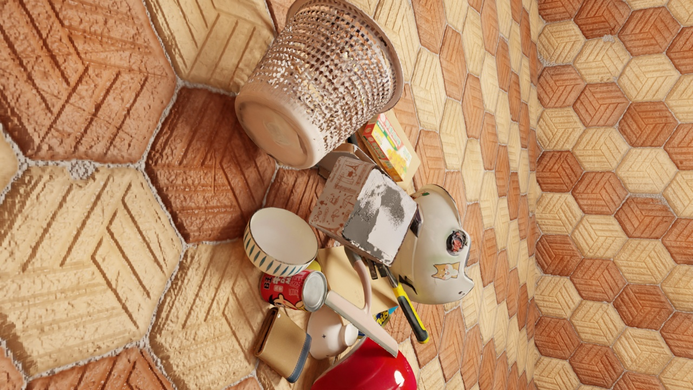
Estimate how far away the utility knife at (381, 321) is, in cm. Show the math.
Opposite edges: (361, 338), (395, 306)
Actual size parallel to the image plane: about 10.8 cm
Size in pixels = sqrt((395 - 361)^2 + (338 - 306)^2) = 47 px
Focal length: about 500 px
Depth = focal length * actual size / size in pixels = 500 * 10.8 / 47 = 114.9 cm
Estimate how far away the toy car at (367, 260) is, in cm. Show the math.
Opposite edges: (366, 212), (375, 265)
Actual size parallel to the image plane: about 11.7 cm
Size in pixels = sqrt((375 - 366)^2 + (265 - 212)^2) = 54 px
Depth = focal length * actual size / size in pixels = 500 * 11.7 / 54 = 108.3 cm
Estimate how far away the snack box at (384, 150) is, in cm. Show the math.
Opposite edges: (369, 121), (404, 176)
Actual size parallel to the image plane: about 14.4 cm
Size in pixels = sqrt((404 - 369)^2 + (176 - 121)^2) = 65 px
Depth = focal length * actual size / size in pixels = 500 * 14.4 / 65 = 110.8 cm
